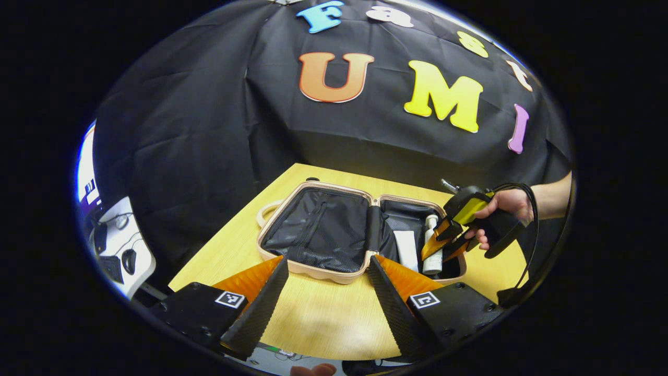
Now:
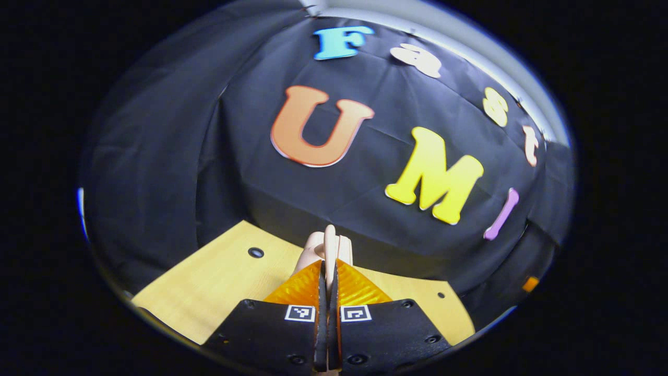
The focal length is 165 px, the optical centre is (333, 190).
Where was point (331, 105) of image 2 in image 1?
[339, 59]
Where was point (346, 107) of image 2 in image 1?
[351, 58]
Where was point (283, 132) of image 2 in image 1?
[310, 85]
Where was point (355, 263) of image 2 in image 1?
[398, 180]
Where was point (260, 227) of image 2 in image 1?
[310, 164]
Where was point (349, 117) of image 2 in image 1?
[357, 63]
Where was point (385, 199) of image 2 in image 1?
[407, 114]
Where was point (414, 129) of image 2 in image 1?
[410, 62]
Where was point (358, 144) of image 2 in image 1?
[370, 79]
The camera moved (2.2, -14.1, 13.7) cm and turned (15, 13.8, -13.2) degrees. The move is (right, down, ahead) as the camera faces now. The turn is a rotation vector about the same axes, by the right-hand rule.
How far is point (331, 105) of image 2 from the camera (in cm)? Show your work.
Same point in image 1: (339, 59)
Lens distortion: too large to triangulate
Depth ≈ 44.5 cm
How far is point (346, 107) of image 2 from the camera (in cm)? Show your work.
Same point in image 1: (351, 58)
Lens distortion: too large to triangulate
Depth ≈ 44.2 cm
